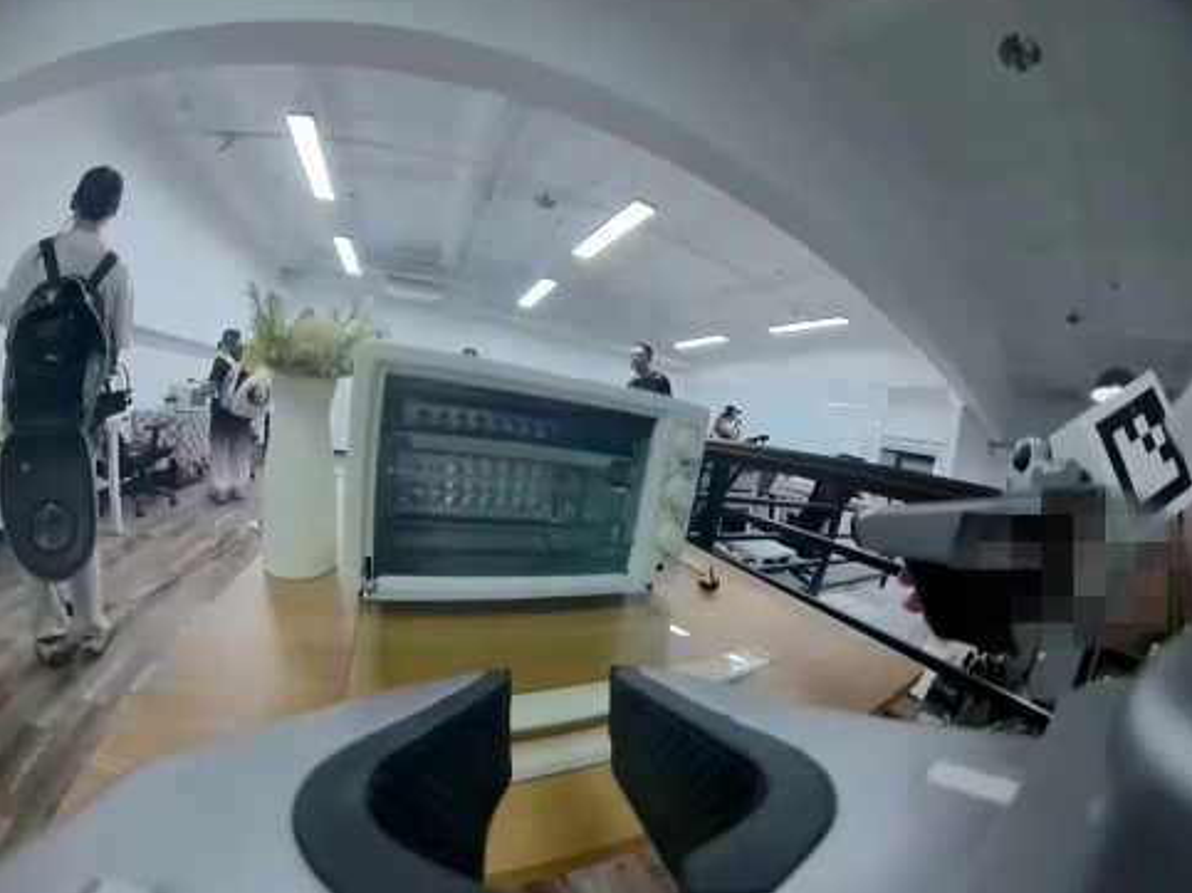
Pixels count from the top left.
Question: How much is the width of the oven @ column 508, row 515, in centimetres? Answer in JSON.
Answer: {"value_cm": 25.5}

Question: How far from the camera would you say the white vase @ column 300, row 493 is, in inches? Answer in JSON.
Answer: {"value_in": 14.6}

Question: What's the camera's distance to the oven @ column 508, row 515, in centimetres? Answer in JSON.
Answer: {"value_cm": 43.5}

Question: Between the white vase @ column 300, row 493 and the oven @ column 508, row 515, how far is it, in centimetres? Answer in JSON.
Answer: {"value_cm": 24.2}

